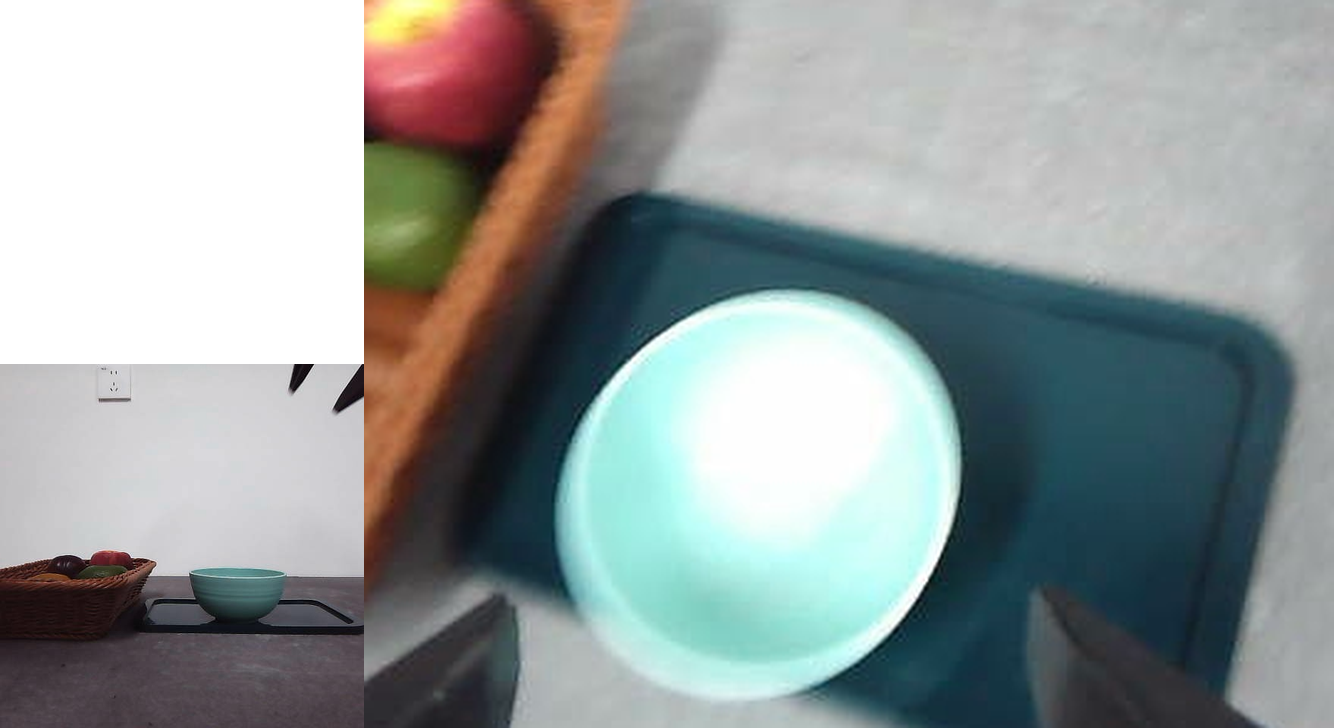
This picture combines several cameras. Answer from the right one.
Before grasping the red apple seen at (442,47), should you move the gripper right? No.
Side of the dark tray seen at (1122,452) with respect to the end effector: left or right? right
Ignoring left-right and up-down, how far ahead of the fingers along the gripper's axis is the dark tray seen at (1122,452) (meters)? 0.230
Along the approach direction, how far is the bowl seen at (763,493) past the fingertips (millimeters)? 240
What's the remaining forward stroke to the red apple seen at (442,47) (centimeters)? 32.3
